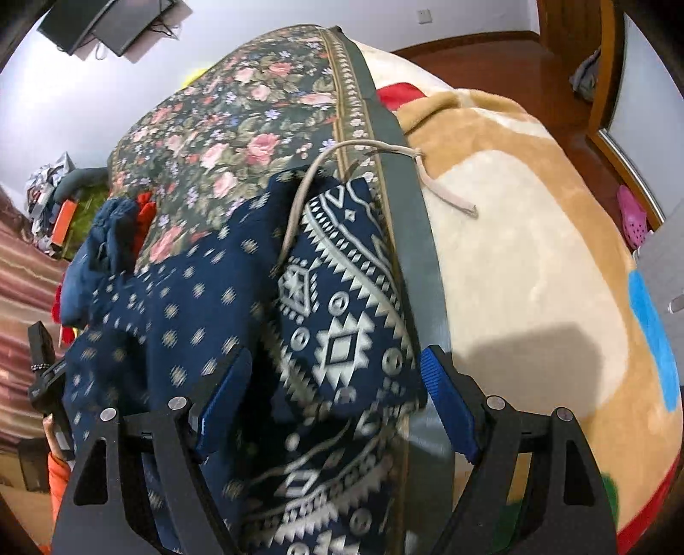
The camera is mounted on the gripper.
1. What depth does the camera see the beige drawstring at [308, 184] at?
approximately 7.5 inches
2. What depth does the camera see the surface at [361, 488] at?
approximately 4.0 inches
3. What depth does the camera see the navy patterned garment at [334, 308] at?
approximately 5.6 inches
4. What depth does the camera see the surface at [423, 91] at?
approximately 10.9 inches
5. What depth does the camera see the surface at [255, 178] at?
approximately 10.2 inches
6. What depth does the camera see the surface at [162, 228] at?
approximately 12.0 inches
